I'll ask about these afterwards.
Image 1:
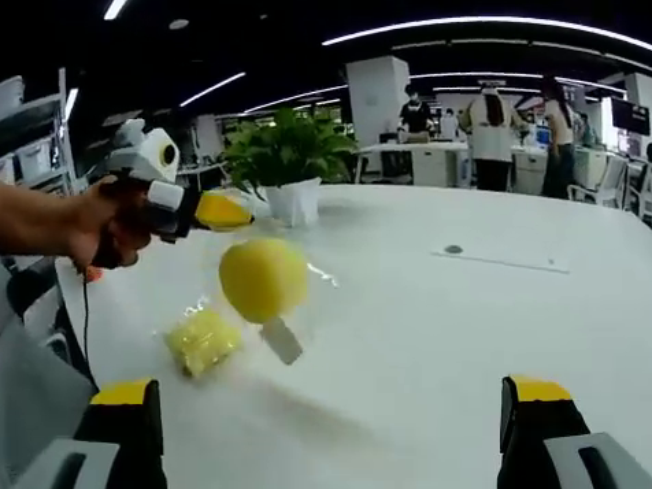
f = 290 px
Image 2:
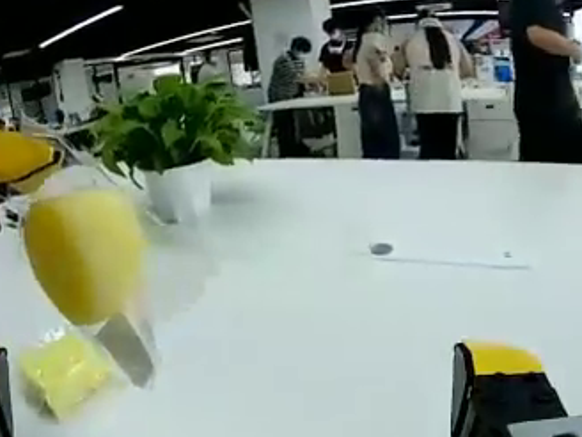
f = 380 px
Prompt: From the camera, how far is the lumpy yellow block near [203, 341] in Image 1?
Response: Approx. 32.6 centimetres.

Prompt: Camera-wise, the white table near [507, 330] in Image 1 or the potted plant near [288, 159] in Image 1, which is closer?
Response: The white table.

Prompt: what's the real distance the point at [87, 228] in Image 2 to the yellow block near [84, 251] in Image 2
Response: Approx. 1.1 centimetres.

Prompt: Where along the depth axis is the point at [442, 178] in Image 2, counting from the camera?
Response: Approx. 89.5 centimetres.

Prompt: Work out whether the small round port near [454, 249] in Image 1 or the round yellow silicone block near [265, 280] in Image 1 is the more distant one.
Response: The small round port.

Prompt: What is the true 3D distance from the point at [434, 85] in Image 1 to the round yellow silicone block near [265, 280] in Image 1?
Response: Approx. 707.5 centimetres.

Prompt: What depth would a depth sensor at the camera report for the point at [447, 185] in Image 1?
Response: Approx. 294.7 centimetres.

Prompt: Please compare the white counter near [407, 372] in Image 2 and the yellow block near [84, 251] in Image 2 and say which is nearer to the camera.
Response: The yellow block.

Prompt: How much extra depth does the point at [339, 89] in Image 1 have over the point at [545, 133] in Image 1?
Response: Approx. 177.8 centimetres.

